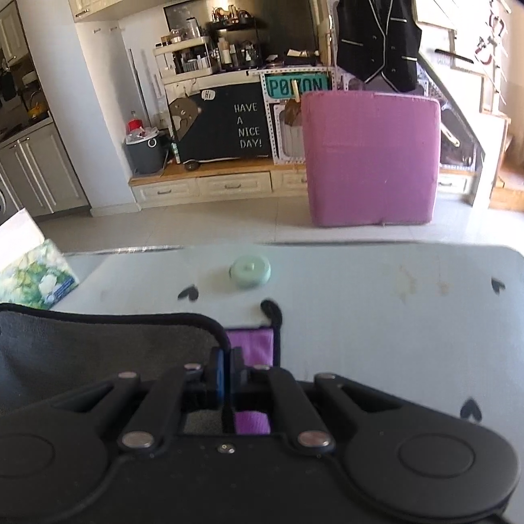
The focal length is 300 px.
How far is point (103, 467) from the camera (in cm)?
4.5
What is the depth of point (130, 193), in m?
2.055
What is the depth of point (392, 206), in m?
1.465
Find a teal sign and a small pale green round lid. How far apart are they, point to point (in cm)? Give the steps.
Teal sign: at (279, 84), depth: about 136.4 cm
Small pale green round lid: at (252, 270), depth: about 37.5 cm
Difference in the image plane: about 106.6 cm
Depth difference = 136.4 - 37.5 = 98.9 cm
Total distance = sqrt(difference in the image plane^2 + depth difference^2) = sqrt(106.6^2 + 98.9^2) = 145.4 cm
